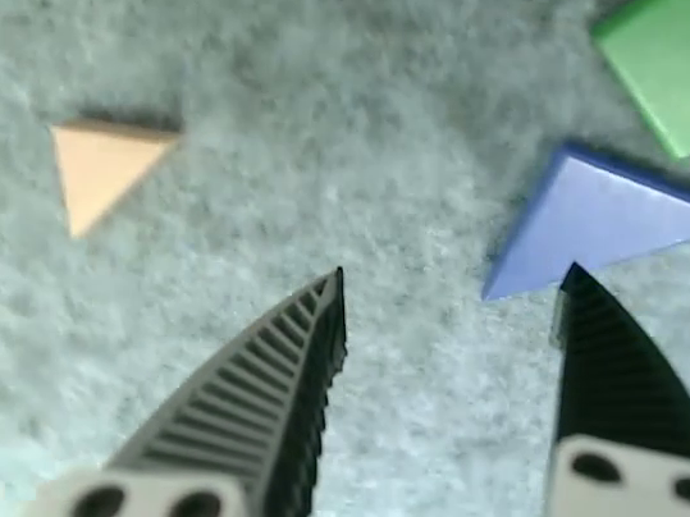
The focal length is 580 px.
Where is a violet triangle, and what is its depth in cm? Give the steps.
Pixel: (609, 220)
Opposite edges: (579, 140), (616, 260)
Size in the image = √((616 − 579)² + (260 − 140)²) = 126 px
True size ≈ 3.7 cm
Distance = focal length × true size ÷ size in the image = 580 × 3.7 ÷ 126 = 17.0 cm
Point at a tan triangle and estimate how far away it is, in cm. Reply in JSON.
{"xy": [104, 163], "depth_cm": 17.0}
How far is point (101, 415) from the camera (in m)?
0.218
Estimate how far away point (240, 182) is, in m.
0.174
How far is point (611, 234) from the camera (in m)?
0.163
